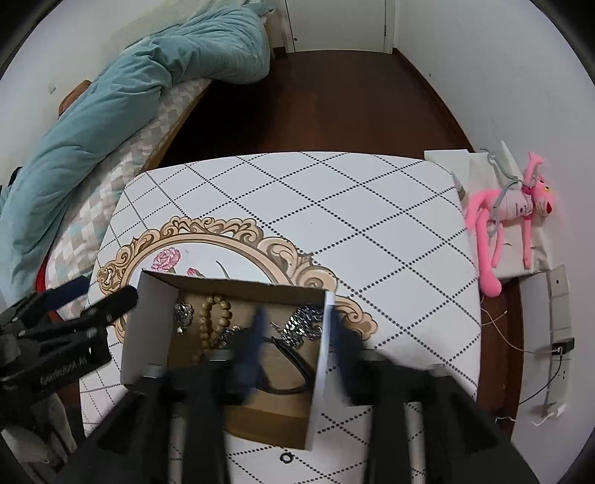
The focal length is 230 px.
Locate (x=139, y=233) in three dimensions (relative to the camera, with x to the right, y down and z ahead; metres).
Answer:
(-0.241, -0.030, 0.293)

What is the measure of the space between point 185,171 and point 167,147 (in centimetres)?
29.6

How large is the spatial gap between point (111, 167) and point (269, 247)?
431mm

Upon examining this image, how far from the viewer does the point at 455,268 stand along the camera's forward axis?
0.699ft

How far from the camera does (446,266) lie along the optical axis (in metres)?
0.216

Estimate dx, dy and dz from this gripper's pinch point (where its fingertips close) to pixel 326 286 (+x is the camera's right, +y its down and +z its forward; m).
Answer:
(0.030, -0.003, 0.099)

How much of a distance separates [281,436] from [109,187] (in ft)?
1.661

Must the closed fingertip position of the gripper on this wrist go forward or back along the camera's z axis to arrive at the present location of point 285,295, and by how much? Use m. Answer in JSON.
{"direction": "forward", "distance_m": 0.057}

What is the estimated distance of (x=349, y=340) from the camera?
97 mm

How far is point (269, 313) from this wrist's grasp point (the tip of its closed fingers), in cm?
10.1

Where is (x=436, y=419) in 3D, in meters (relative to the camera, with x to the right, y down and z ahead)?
(0.046, 0.055, 0.050)

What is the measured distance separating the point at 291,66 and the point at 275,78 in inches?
9.70

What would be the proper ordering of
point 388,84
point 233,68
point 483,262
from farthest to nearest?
point 388,84 → point 233,68 → point 483,262

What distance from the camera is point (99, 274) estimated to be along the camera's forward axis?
278mm

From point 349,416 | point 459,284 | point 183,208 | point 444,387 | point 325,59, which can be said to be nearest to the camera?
point 444,387

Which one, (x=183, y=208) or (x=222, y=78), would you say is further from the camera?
(x=222, y=78)

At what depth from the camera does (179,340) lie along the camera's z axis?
0.223 m

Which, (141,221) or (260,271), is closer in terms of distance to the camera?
(260,271)

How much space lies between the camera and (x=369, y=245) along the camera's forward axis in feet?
0.784

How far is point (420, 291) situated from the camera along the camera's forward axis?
211 millimetres

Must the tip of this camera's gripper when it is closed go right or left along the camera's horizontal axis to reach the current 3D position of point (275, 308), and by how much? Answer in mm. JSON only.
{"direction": "left", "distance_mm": 22}

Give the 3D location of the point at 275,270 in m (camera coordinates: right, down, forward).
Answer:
(-0.022, 0.019, 0.242)

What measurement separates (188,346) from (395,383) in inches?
8.85

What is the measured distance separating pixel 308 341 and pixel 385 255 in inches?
4.69

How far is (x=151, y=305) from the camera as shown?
196mm

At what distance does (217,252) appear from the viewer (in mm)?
260

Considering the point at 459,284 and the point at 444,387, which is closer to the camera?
the point at 444,387
